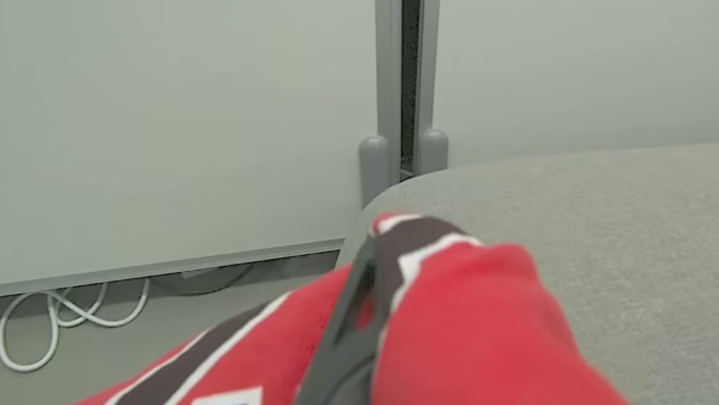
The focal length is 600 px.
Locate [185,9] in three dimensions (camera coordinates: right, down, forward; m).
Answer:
(-0.183, -0.203, 0.644)

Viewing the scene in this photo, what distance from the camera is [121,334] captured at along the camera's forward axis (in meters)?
0.828

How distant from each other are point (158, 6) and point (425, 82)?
0.311 meters

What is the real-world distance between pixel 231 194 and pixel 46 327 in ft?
1.085

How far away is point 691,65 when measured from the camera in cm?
76.3

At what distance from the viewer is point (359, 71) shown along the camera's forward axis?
712 mm

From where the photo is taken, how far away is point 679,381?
0.284 metres

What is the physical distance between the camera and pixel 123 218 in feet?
2.547

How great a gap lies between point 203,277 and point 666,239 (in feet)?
2.268

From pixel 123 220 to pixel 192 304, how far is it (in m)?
0.165

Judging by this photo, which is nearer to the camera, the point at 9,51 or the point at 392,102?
the point at 9,51

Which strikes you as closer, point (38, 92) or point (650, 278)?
point (650, 278)

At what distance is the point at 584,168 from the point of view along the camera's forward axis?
477mm

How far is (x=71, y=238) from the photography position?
0.783 metres

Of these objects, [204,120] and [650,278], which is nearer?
[650,278]

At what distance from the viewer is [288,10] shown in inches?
26.02

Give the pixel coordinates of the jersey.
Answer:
[486,398]

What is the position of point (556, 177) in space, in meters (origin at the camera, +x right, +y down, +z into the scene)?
(0.158, -0.020, 0.466)
